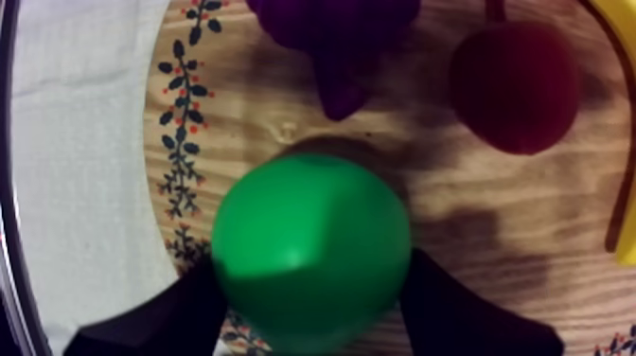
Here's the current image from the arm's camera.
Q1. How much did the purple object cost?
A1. Can't tell from the photo

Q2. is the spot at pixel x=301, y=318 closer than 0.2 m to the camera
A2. yes

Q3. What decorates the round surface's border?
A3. It has a pattern of dark leafy sprigs with small red dots.

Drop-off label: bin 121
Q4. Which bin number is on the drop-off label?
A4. The label says bin 121.

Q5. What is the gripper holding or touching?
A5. A shiny, rounded green object

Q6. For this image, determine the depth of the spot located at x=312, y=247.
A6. 0.093 m

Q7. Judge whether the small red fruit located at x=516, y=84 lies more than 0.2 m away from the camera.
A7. no

